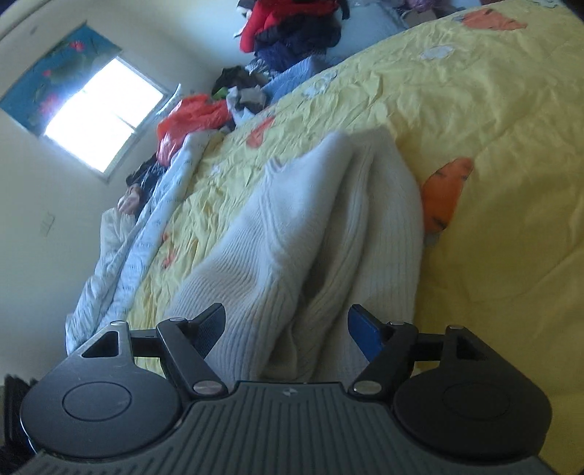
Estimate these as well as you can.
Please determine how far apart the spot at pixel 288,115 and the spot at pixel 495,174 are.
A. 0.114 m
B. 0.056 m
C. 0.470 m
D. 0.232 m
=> C.
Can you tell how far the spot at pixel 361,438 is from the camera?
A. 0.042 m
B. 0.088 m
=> A.
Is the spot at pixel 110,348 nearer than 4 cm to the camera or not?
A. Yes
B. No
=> B.
